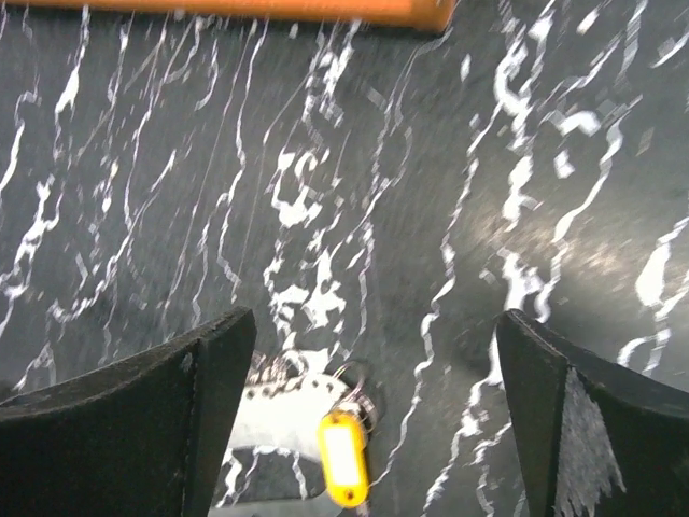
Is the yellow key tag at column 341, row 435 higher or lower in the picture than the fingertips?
Lower
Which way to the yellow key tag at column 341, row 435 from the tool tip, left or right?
Left
